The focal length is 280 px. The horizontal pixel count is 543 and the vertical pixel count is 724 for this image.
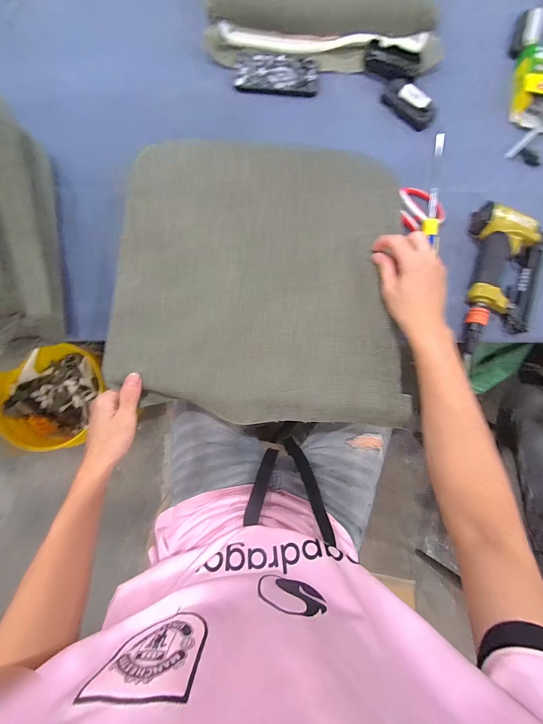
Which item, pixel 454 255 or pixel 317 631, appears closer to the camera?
pixel 317 631

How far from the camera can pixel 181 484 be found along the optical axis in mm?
492

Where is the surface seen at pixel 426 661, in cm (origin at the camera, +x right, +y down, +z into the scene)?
(13.0, 25.1, 23.3)

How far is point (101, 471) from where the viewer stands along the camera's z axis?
1.161 feet

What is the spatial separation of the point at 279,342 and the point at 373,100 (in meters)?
0.525

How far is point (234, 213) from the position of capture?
1.398 ft

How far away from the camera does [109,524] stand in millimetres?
1029

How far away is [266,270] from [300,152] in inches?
7.98

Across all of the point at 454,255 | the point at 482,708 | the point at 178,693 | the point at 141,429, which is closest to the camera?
the point at 178,693

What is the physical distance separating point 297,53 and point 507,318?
633 millimetres

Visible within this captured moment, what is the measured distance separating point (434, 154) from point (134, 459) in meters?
1.295

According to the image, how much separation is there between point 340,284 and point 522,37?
685 mm

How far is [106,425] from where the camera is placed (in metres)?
0.363

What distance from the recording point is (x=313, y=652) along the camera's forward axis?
0.692 feet

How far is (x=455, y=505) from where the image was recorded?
33.9 centimetres

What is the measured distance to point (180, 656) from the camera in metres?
0.200

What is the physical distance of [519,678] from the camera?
0.212 m

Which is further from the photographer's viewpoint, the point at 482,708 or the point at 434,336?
the point at 434,336

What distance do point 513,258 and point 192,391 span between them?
0.585 meters

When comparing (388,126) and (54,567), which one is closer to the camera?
(54,567)

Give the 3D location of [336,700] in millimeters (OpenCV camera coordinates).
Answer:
(42, 220, 181)

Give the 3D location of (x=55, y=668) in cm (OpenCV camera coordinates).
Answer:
(-15.3, 21.8, 19.7)

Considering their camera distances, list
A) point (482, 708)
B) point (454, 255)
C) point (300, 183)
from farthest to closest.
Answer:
point (454, 255) → point (300, 183) → point (482, 708)
